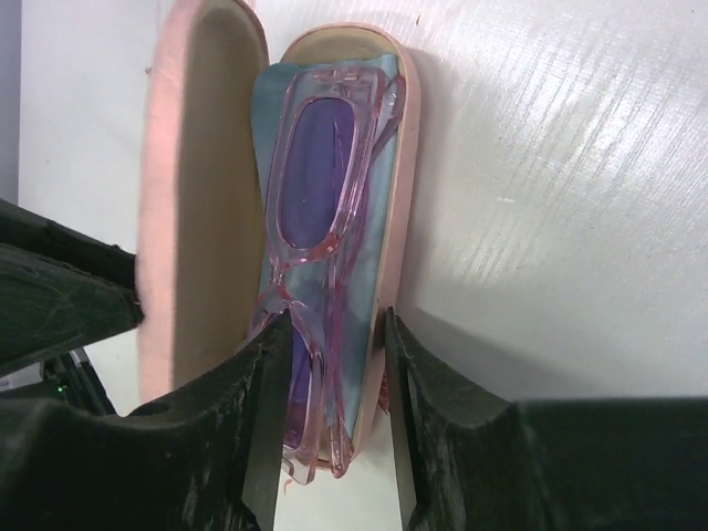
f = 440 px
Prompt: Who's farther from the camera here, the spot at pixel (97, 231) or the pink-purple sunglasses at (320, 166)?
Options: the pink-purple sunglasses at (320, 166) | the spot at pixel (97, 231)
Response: the spot at pixel (97, 231)

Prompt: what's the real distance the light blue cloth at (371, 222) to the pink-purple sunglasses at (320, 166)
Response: 0.9 in.

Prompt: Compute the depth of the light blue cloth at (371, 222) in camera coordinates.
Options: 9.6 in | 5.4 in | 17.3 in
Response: 5.4 in

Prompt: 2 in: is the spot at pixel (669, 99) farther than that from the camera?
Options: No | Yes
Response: Yes

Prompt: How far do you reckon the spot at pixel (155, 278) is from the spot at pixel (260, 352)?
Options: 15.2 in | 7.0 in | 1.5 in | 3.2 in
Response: 1.5 in

